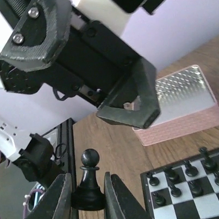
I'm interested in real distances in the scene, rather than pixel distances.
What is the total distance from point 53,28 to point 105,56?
7.9 centimetres

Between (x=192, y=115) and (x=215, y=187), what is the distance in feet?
0.46

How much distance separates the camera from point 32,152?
1.480ft

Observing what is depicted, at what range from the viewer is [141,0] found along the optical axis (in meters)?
0.17

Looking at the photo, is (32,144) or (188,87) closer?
(32,144)

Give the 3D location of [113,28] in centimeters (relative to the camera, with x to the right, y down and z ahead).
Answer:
(0.3, -7.2, 19.2)

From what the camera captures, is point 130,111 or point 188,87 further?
point 188,87

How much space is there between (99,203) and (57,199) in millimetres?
29

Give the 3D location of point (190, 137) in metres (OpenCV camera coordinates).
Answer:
(0.161, 0.056, 0.449)

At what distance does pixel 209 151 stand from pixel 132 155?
16.4 centimetres

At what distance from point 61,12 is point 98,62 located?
0.244 feet

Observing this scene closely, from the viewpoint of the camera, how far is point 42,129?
81.0cm

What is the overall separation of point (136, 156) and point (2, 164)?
0.60m

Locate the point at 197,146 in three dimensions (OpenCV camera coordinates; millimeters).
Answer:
(166, 70, 425)

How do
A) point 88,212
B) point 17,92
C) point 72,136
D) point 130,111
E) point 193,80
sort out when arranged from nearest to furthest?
point 130,111 → point 17,92 → point 88,212 → point 193,80 → point 72,136

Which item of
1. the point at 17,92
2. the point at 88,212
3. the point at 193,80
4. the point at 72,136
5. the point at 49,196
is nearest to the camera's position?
the point at 49,196

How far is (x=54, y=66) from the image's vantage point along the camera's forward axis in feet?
0.58

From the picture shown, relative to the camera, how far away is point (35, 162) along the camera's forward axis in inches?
17.54

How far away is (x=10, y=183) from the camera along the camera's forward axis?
2.185 ft

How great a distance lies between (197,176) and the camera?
14.14 inches

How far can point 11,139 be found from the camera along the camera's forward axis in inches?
16.92

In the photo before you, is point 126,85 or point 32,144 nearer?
point 126,85

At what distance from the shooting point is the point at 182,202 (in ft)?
1.11
